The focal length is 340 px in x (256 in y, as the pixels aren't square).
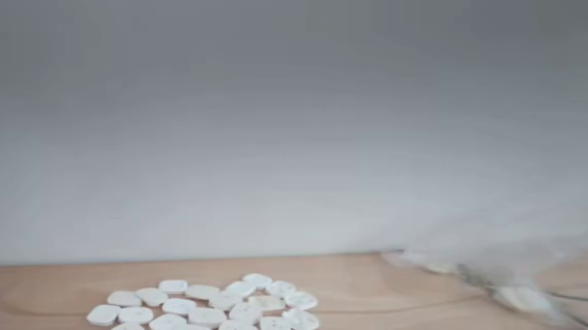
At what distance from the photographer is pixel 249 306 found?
1.407 feet

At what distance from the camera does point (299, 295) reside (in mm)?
485

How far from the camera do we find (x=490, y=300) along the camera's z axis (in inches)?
21.23

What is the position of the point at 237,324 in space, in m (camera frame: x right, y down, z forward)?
(-0.062, 0.258, 0.373)

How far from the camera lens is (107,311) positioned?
0.372m

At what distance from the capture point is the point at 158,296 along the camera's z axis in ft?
1.414

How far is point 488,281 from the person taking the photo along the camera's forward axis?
0.619 metres

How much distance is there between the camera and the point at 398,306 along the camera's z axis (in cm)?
48.7

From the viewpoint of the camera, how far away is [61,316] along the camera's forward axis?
346 millimetres

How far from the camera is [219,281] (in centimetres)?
50.2

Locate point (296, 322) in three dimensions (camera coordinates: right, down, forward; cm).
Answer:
(1.2, 26.5, 40.3)
